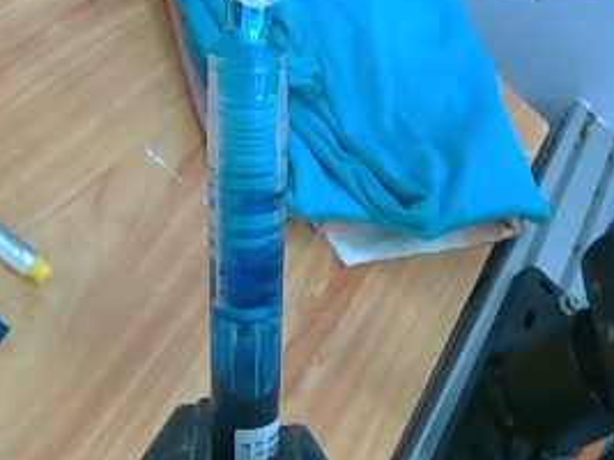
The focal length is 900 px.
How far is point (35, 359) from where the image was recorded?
13.52 inches

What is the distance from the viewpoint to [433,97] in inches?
21.51

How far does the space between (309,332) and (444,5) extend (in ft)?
0.878

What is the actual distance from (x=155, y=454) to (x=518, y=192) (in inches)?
17.65

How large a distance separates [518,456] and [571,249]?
201mm

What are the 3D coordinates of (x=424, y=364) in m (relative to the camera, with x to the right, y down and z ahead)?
(0.061, 0.071, 0.468)

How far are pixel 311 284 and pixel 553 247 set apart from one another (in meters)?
0.214

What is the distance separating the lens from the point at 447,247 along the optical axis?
521mm

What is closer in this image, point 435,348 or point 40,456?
point 40,456

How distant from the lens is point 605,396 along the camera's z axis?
16.46 inches

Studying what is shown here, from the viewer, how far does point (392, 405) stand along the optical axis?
0.440 metres

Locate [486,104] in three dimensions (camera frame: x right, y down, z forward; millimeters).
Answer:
(107, -74, 559)

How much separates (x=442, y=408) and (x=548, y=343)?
61 millimetres

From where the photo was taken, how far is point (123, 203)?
0.410m

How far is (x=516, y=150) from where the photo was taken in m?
0.559

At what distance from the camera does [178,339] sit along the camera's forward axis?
15.28 inches

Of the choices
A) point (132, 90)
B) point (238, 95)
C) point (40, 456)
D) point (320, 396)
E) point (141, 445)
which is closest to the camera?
point (238, 95)

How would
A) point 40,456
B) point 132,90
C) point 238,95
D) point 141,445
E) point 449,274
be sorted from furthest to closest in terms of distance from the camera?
1. point 449,274
2. point 132,90
3. point 141,445
4. point 40,456
5. point 238,95

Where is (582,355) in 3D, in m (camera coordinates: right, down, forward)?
(0.130, 0.060, 0.430)

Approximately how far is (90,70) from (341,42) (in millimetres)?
152

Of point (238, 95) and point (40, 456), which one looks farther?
point (40, 456)

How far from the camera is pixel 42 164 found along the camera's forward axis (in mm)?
395

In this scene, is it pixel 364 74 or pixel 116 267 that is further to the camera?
pixel 364 74
